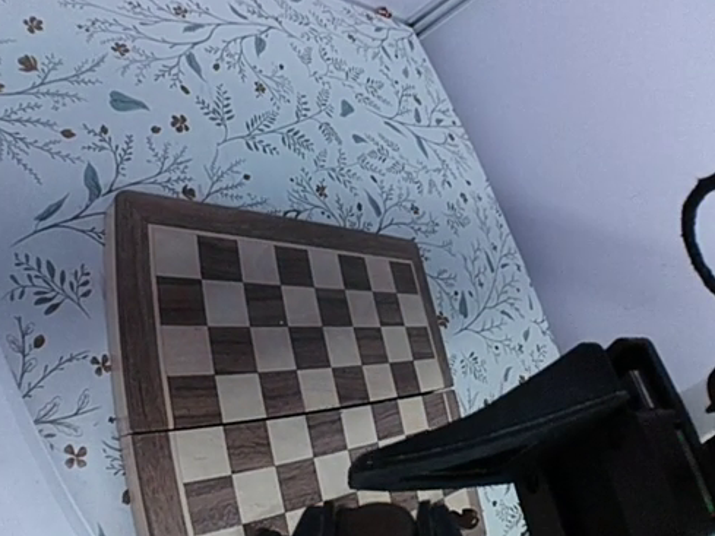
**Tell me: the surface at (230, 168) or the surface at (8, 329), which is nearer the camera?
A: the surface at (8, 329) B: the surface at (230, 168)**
A

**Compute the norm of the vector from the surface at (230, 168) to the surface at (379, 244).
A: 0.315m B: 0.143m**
B

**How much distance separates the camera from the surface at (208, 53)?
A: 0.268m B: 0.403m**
B

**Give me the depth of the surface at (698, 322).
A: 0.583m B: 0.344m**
A

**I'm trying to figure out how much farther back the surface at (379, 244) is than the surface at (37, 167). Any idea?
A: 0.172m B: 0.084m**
A

